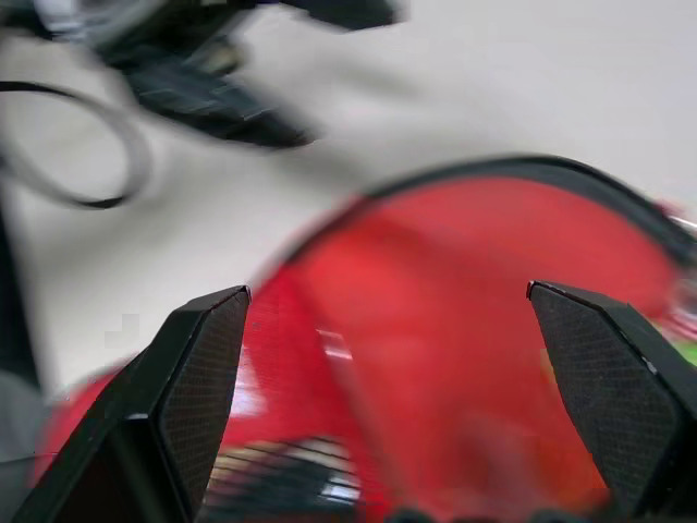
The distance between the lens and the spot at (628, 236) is 19.4 centimetres.
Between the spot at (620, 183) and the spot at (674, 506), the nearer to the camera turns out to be the spot at (674, 506).
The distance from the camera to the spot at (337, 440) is 17.2 centimetres.
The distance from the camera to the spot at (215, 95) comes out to 15.1 centimetres.
